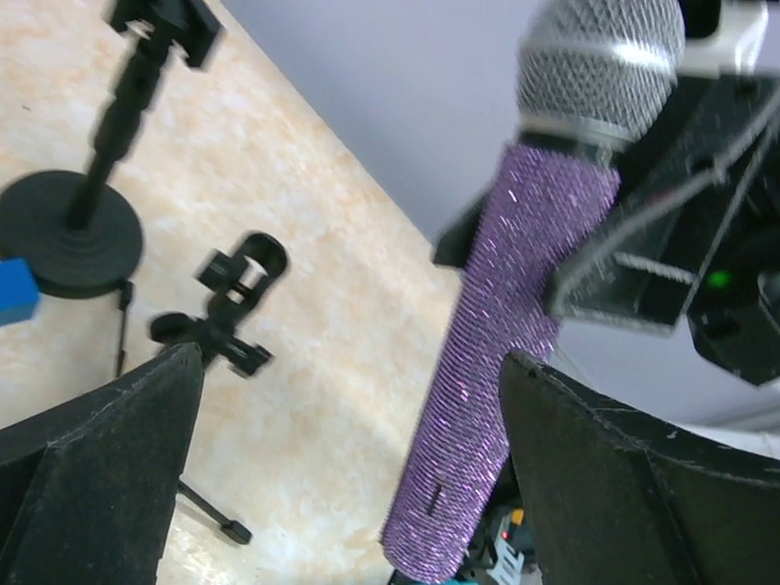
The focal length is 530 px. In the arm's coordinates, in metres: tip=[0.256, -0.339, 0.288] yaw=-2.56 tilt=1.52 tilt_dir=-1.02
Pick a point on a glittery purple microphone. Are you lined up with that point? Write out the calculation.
Glittery purple microphone: at (600, 51)
Where the gripper would land if it went straight down: (100, 538)
Error right in the image ≈ 0.037 m
Error up in the image ≈ 0.080 m
Image right, in the arm's axes = (cos(yaw), sin(yaw)) = (cos(-2.56), sin(-2.56)) = (-0.836, -0.549)
Image up, in the arm's axes = (-sin(yaw), cos(yaw)) = (0.549, -0.836)
Move = error right × image right + error up × image up = 0.037 × (-0.836, -0.549) + 0.080 × (0.549, -0.836) = (0.013, -0.087) m
Target = tip + move = (0.256, -0.339) + (0.013, -0.087) = (0.269, -0.426) m
Distance to move = √(0.013² + (-0.087)²) = 0.088 m
Lined up (within 0.02 m)? 0.088 ≥ 0.02, so no
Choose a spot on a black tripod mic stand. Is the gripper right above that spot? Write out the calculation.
Black tripod mic stand: at (65, 226)
Where the gripper would land if it went straight down: (100, 538)
Error right in the image ≈ -0.088 m
Error up in the image ≈ 0.201 m
Image right, in the arm's axes = (cos(yaw), sin(yaw)) = (cos(-2.56), sin(-2.56)) = (-0.836, -0.549)
Image up, in the arm's axes = (-sin(yaw), cos(yaw)) = (0.549, -0.836)
Move = error right × image right + error up × image up = -0.088 × (-0.836, -0.549) + 0.201 × (0.549, -0.836) = (0.184, -0.120) m
Target = tip + move = (0.256, -0.339) + (0.184, -0.120) = (0.440, -0.459) m
Distance to move = √(0.184² + (-0.120)²) = 0.220 m
Lined up (within 0.02 m)? 0.220 ≥ 0.02, so no
